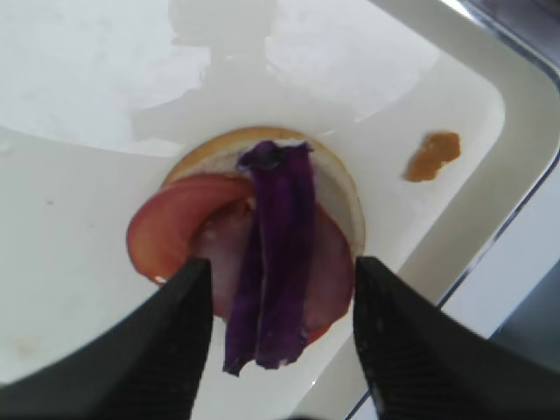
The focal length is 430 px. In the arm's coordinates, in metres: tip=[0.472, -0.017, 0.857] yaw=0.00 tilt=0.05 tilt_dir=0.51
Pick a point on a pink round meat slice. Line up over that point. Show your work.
Pink round meat slice: pixel (329, 272)
Spot straight below the gripper: (280, 253)
Offset right in the image ≈ 0.019 m
Offset up in the image ≈ -0.015 m
Image right, in the arm's axes = (cos(yaw), sin(yaw)) = (cos(0.00), sin(0.00)) = (1.000, 0.000)
Image up, in the arm's axes = (-sin(yaw), cos(yaw)) = (0.000, 1.000)
Move = offset right × image right + offset up × image up = 0.019 × (1.000, 0.000) + (-0.015) × (0.000, 1.000) = (0.019, -0.015) m
Goal = tip + move = (0.472, -0.017) + (0.019, -0.015) = (0.491, -0.032) m
Length of the move = √(0.019² + (-0.015)²) = 0.024 m
Lined up to begin with (within 0.02 m)? 0.024 ≥ 0.02, so no
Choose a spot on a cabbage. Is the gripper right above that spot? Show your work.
Cabbage: pixel (276, 262)
Spot straight below the gripper: (280, 253)
Offset right in the image ≈ -0.001 m
Offset up in the image ≈ -0.003 m
Image right, in the arm's axes = (cos(yaw), sin(yaw)) = (cos(0.00), sin(0.00)) = (1.000, 0.000)
Image up, in the arm's axes = (-sin(yaw), cos(yaw)) = (0.000, 1.000)
Move = offset right × image right + offset up × image up = -0.001 × (1.000, 0.000) + (-0.003) × (0.000, 1.000) = (-0.001, -0.003) m
Goal = tip + move = (0.472, -0.017) + (-0.001, -0.003) = (0.471, -0.020) m
Length of the move = √((-0.001)² + (-0.003)²) = 0.003 m
Lined up (within 0.02 m)? 0.003 < 0.02, so yes
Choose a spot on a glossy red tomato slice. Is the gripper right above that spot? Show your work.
Glossy red tomato slice: pixel (171, 232)
Spot straight below the gripper: (280, 253)
Offset right in the image ≈ -0.040 m
Offset up in the image ≈ -0.003 m
Image right, in the arm's axes = (cos(yaw), sin(yaw)) = (cos(0.00), sin(0.00)) = (1.000, 0.000)
Image up, in the arm's axes = (-sin(yaw), cos(yaw)) = (0.000, 1.000)
Move = offset right × image right + offset up × image up = -0.040 × (1.000, 0.000) + (-0.003) × (0.000, 1.000) = (-0.040, -0.003) m
Goal = tip + move = (0.472, -0.017) + (-0.040, -0.003) = (0.432, -0.020) m
Length of the move = √((-0.040)² + (-0.003)²) = 0.040 m
Lined up (within 0.02 m)? 0.040 ≥ 0.02, so no
